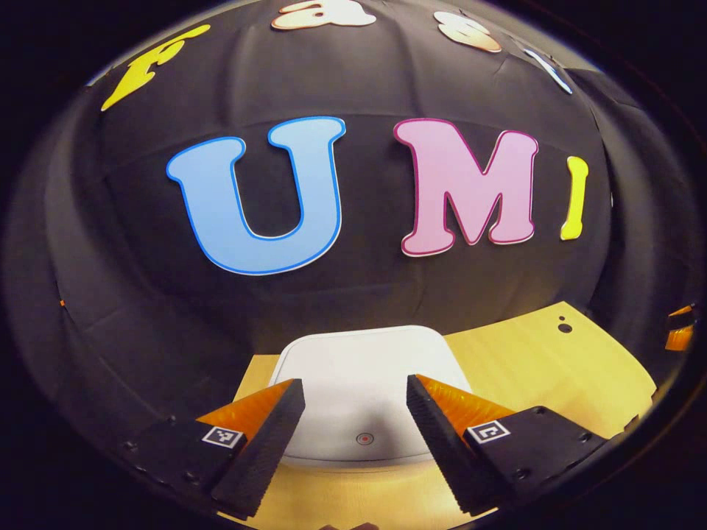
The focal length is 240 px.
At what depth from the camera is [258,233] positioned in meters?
0.403

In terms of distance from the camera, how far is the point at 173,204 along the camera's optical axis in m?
0.343

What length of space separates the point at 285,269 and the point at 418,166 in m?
0.334

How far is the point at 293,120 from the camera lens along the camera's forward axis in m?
0.322

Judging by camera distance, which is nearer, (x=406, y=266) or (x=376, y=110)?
(x=376, y=110)

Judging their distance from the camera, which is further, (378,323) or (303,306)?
(378,323)

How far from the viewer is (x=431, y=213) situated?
42.8 centimetres

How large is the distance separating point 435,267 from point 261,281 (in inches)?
14.65

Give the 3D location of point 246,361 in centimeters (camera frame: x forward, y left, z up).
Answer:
(61.1, 32.8, -33.1)

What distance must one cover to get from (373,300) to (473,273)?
0.835 ft

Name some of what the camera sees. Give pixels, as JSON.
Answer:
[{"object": "white bin", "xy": [367, 383]}]

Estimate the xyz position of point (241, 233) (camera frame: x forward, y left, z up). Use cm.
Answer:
(39.1, 20.2, 6.6)

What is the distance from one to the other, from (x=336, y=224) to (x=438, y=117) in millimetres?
312

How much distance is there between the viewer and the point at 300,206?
395mm

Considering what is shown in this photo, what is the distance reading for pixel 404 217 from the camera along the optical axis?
17.01 inches

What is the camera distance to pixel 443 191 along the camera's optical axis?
1.338 feet

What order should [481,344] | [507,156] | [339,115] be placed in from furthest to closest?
1. [481,344]
2. [507,156]
3. [339,115]

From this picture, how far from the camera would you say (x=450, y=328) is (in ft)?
2.070
